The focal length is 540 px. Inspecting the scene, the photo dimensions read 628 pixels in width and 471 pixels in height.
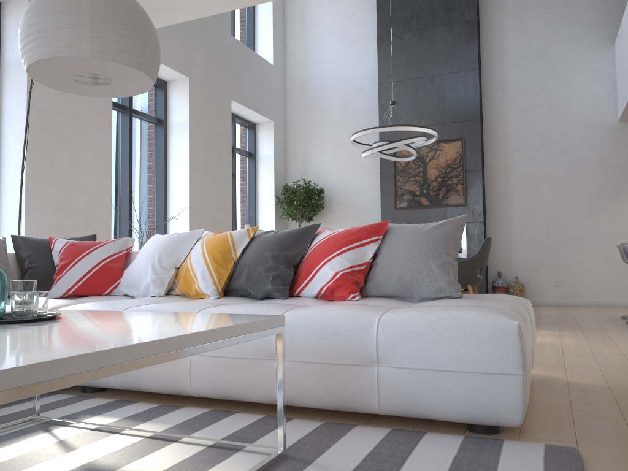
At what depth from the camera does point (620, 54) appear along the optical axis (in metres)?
6.83

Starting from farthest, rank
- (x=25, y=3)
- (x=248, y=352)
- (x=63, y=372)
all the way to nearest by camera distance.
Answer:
(x=25, y=3), (x=248, y=352), (x=63, y=372)

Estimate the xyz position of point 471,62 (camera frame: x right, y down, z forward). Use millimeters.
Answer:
(2280, -2492, 7851)

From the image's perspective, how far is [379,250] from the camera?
279 centimetres

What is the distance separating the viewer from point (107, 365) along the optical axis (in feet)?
3.38

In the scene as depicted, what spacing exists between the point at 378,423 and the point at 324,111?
7.56 metres

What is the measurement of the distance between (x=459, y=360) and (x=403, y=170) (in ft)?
21.4

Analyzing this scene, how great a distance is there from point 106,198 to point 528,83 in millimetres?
5973

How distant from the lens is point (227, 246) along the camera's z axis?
306cm

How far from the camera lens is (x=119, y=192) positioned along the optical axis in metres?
6.30

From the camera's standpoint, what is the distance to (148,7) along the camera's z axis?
5.00m

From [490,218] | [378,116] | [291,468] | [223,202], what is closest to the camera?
[291,468]

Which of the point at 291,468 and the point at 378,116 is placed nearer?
the point at 291,468

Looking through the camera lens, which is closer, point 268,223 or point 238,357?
point 238,357

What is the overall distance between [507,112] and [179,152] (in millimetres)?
4698

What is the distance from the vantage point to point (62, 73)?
2391 mm

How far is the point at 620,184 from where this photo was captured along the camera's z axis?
7.31m

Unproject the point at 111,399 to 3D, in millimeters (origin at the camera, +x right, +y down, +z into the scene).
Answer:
(-919, 744, 2465)

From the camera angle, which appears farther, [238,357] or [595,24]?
[595,24]

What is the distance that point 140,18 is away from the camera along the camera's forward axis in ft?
7.75

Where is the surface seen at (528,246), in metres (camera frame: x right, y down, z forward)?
(3.05, 0.16, 7.73)

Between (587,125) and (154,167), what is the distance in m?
5.86

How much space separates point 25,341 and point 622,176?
25.7 feet
